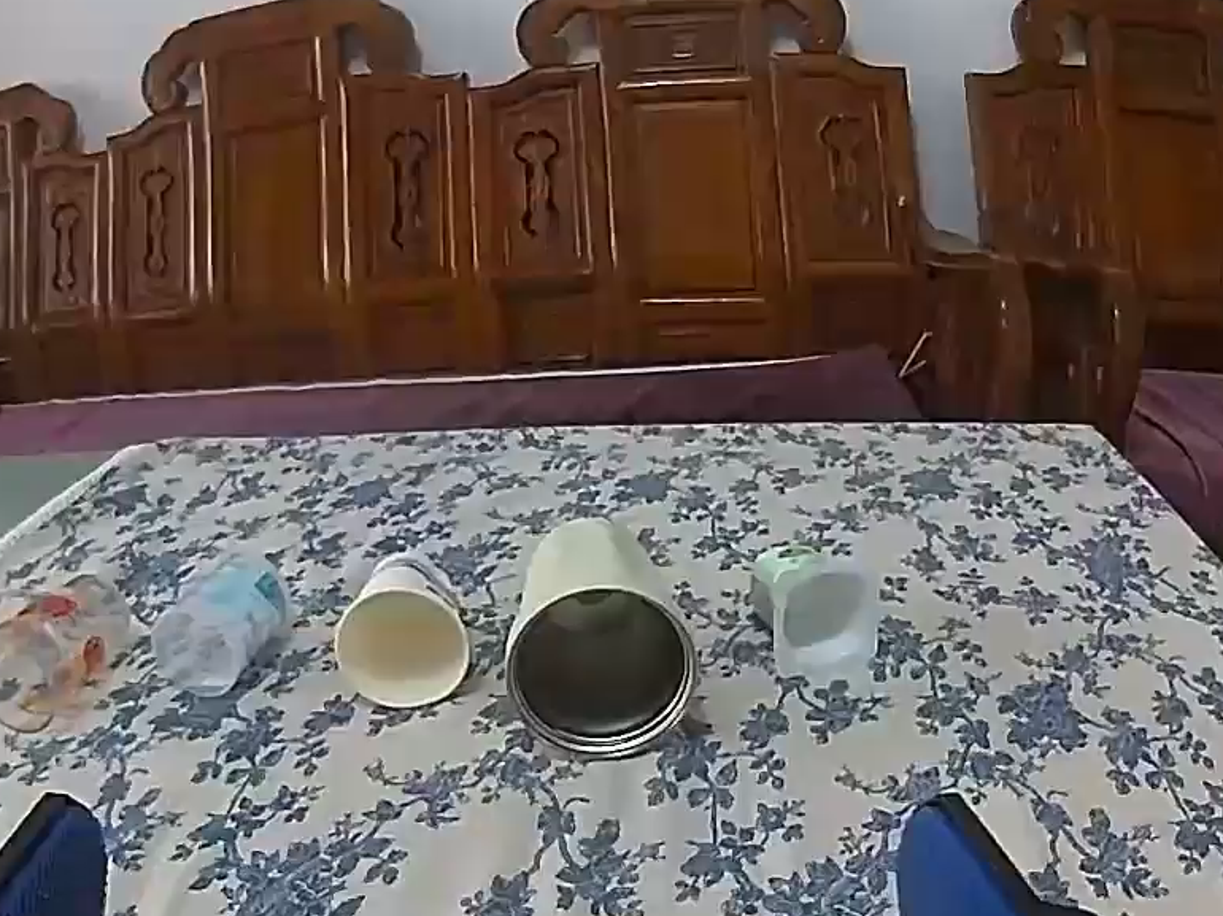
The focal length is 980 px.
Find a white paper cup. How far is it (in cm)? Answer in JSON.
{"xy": [405, 651], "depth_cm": 52.5}
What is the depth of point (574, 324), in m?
1.517
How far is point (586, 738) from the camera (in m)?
0.477
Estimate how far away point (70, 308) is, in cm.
174.0
